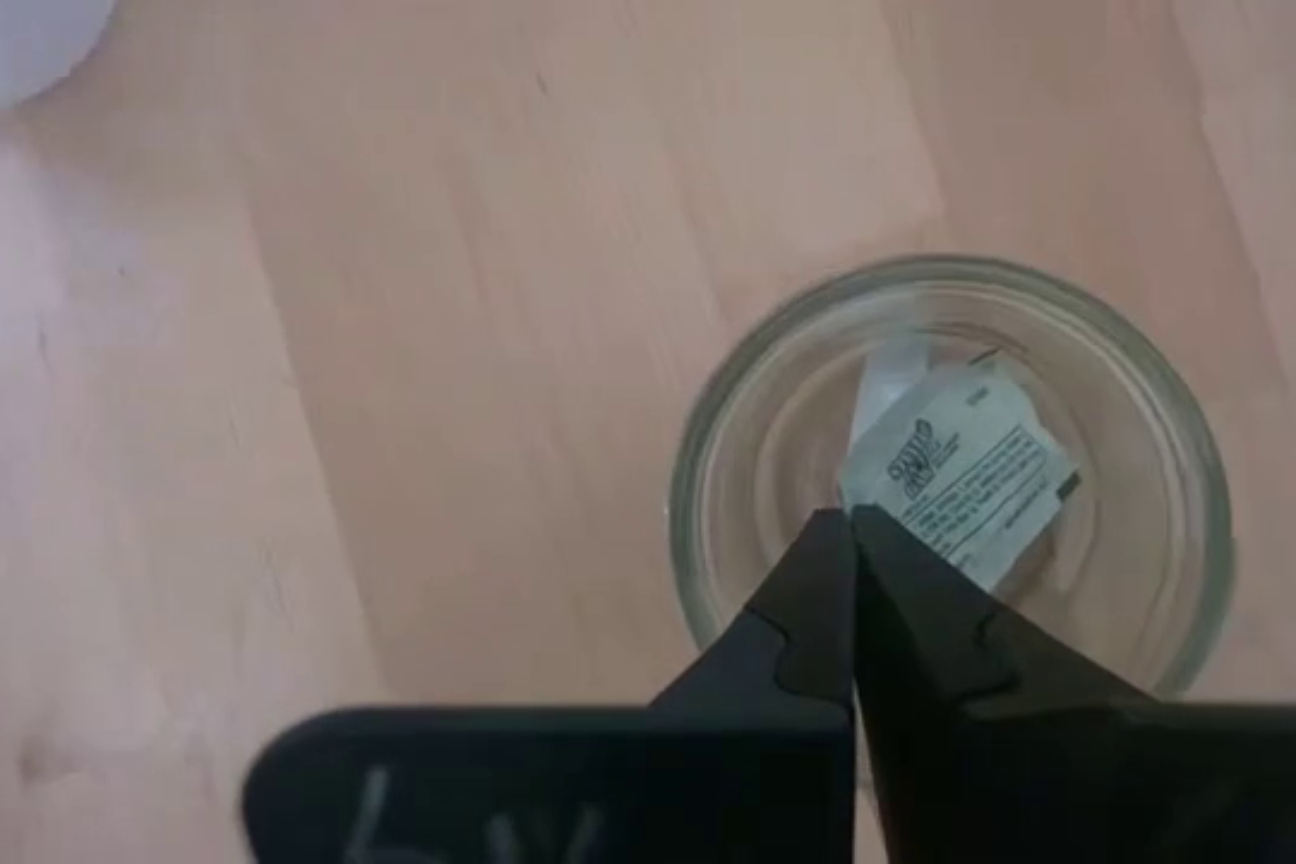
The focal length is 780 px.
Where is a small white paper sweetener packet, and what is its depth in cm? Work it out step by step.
Location: (961, 464)
Edges: (891, 406), (1038, 532)
Size in the image = √((1038 - 891)² + (532 - 406)²) = 194 px
Real size ≈ 2.8 cm
Distance from the camera = focal length · real size / size in the image = 780 · 2.8 / 194 = 11.3 cm
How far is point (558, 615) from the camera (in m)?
0.156
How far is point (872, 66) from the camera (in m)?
0.145
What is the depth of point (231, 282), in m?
0.165
